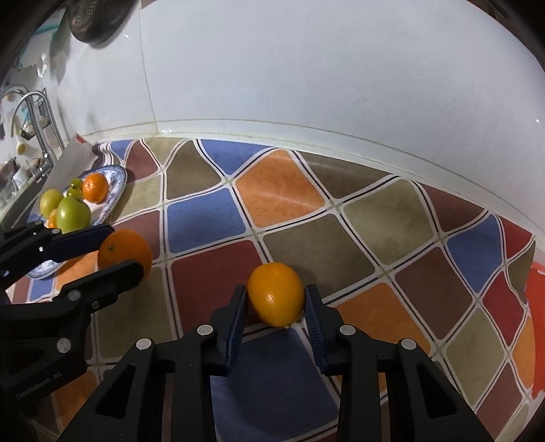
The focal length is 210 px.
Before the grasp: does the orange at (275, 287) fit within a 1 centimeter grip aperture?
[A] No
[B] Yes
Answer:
A
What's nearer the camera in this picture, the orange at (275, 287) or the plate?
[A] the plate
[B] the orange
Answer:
B
